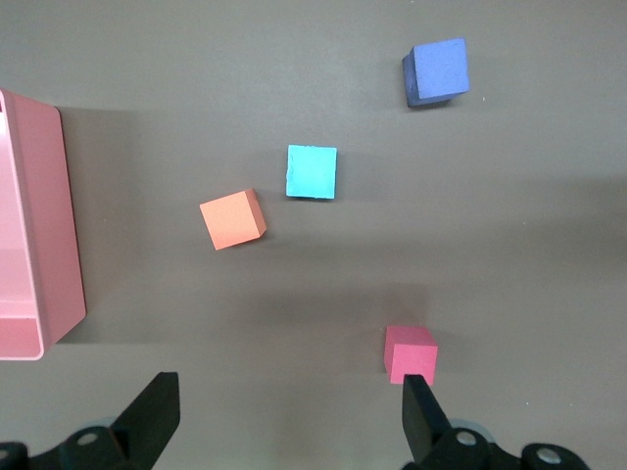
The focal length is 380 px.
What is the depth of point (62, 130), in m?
0.503
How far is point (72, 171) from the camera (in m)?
0.515
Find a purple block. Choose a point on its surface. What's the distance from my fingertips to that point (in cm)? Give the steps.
Where the fingertips would meet: pixel (292, 382), depth ≈ 16.4 cm
Purple block: pixel (437, 71), depth ≈ 43.0 cm
Forward = object depth − fingertip depth = 43.0 − 16.4 = 26.6 cm
Right of the fingertips ≈ 14.8 cm
Down from the fingertips ≈ -25.3 cm
Straight-line distance = √(forward² + right² + down²) = √(26.6² + 14.8² + (-25.3)²) = 39.6 cm
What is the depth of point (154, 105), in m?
0.496
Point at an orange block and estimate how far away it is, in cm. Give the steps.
Position in the image: (232, 219)
Opposite edges: (226, 196), (241, 243)
Size in pixels = √((241 − 226)² + (243 − 196)²) = 49 px
Physical size ≈ 6.0 cm
Depth = focal length × physical size ÷ size in pixels = 380 × 6.0 ÷ 49 = 46.5 cm
